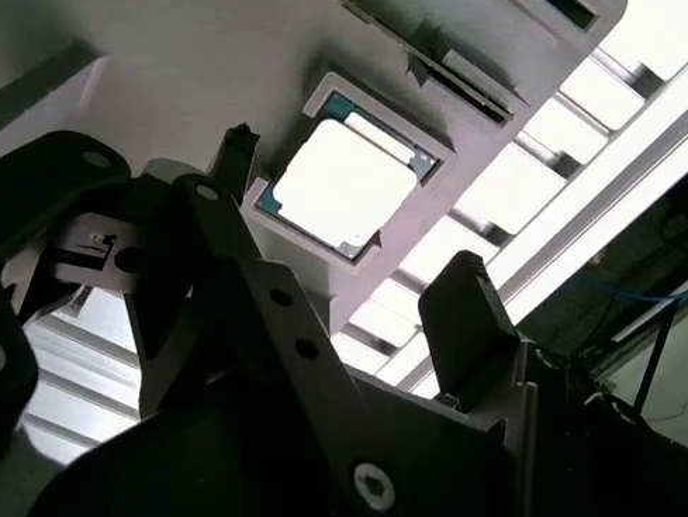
Where along the depth axis is the point at x=441, y=171, counting from the camera? Round it.
8 in
Camera-to-point at x=680, y=55 range? Round it.
8 in
Find the distance between the point at x=339, y=431 and the camera. Round it.
3 in
How far back from the lens is the point at x=104, y=427? Round it.
12 in
What distance separates the point at x=97, y=376 from the camera? Round it.
11 in
The point at x=14, y=320 from the point at x=97, y=376, distance? Round it.
10 in
For this image, determine the depth of the point at x=394, y=461. Round it.
3 in
If I drew a straight line from the point at x=339, y=431 to the point at x=104, y=427, how long would it be? Round it.
11 in
